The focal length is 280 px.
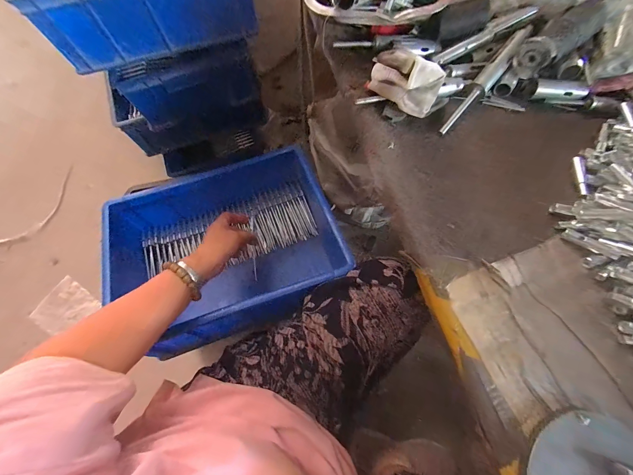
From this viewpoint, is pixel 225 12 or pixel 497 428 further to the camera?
pixel 225 12

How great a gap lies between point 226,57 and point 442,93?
0.522 m

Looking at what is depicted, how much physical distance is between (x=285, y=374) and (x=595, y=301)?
0.370 m

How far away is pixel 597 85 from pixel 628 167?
13.1cm

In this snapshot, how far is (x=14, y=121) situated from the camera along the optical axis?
1.135 meters

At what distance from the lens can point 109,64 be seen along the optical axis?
22.57 inches

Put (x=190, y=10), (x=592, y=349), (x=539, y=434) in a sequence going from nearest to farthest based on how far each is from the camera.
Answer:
(x=539, y=434) < (x=592, y=349) < (x=190, y=10)

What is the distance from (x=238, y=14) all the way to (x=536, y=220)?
66.8cm

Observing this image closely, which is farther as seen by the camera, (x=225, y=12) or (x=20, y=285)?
(x=20, y=285)

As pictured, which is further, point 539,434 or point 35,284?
point 35,284

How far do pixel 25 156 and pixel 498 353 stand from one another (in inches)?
67.52

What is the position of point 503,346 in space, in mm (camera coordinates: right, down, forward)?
(181, 105, 269)

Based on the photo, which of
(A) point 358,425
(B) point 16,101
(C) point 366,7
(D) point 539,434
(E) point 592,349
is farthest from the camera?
(B) point 16,101

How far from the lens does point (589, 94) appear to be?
1.196ft

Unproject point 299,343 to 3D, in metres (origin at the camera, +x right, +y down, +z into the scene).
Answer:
(-0.024, 0.151, 0.395)

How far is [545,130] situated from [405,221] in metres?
0.242

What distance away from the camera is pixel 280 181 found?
0.616 metres

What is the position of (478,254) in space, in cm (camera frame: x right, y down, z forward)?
(17.6, 1.8, 30.1)

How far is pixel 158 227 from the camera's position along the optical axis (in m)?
0.581

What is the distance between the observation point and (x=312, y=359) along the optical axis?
38.2 centimetres

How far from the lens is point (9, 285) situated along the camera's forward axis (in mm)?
1051

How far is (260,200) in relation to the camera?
61.9 centimetres

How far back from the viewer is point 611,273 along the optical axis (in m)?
0.287
